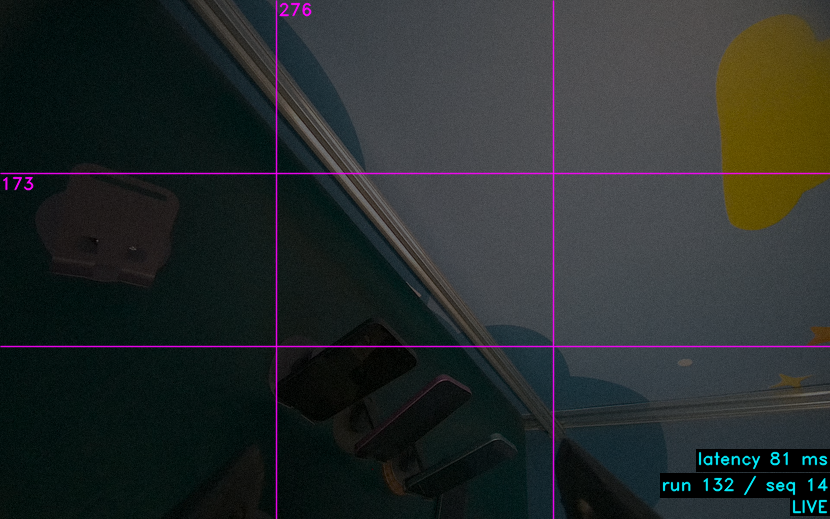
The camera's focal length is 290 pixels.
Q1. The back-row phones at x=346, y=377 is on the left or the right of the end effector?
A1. Hmm, left.

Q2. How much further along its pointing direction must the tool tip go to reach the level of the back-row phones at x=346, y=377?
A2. 0.163 m forward.

